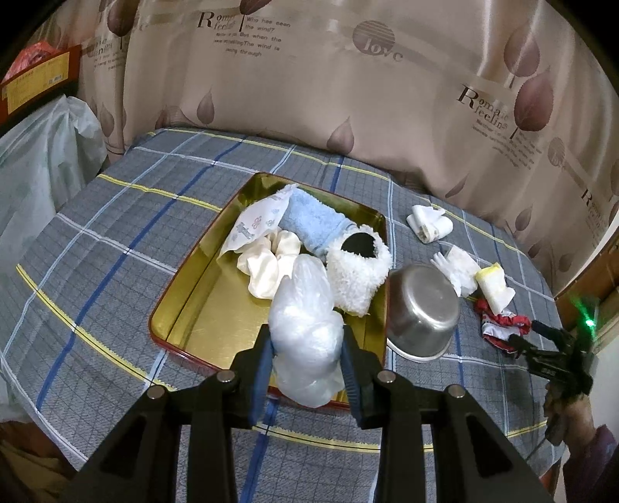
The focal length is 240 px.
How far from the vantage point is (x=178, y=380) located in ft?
0.527

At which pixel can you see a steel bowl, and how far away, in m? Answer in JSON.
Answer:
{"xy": [423, 309], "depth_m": 0.217}

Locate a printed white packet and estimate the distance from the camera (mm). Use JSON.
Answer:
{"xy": [257, 224], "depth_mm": 229}

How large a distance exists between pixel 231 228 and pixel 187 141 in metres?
0.297

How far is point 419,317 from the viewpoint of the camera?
8.47 inches

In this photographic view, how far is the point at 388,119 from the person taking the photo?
36.6 cm

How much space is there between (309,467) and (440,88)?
0.572 m

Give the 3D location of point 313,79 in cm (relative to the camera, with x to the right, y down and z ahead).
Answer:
(1.5, -33.1, 32.1)

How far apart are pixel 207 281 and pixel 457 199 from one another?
1.750ft

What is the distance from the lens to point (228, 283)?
22.7 centimetres

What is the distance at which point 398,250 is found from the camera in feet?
1.075

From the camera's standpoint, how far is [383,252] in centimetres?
22.4

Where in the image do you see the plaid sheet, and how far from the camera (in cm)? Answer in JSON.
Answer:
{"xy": [115, 240], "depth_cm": 22.1}

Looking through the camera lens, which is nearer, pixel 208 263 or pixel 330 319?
pixel 330 319

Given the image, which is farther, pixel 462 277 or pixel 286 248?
pixel 462 277

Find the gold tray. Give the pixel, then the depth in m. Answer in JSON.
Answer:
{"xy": [193, 309], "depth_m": 0.201}

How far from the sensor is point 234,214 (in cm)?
25.3

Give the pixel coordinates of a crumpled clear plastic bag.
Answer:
(305, 329)

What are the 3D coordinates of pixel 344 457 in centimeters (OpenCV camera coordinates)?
(3.2, 15.7, 14.8)

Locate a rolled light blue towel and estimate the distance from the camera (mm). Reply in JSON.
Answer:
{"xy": [315, 222], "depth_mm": 270}

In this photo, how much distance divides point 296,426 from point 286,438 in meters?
0.014

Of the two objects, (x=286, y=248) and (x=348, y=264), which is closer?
(x=348, y=264)

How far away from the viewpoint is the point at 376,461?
0.148 metres
